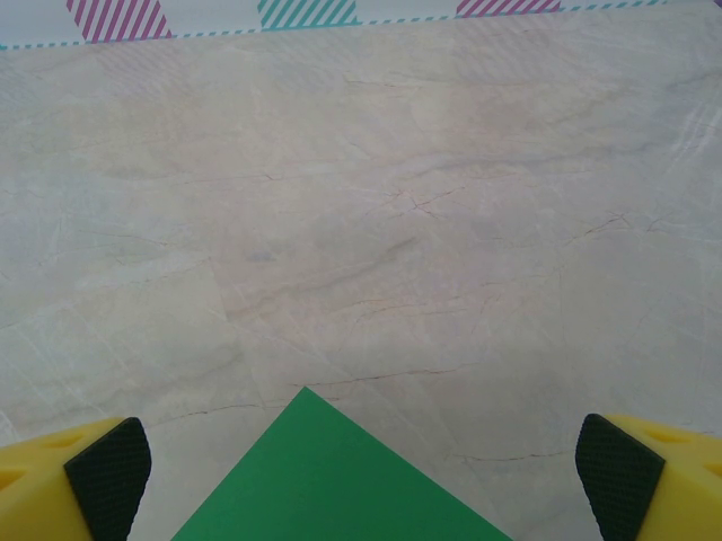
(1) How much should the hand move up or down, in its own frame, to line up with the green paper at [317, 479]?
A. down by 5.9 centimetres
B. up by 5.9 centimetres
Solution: A
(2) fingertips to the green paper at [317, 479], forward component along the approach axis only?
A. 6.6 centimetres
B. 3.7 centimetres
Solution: B
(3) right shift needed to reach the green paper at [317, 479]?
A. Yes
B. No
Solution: B
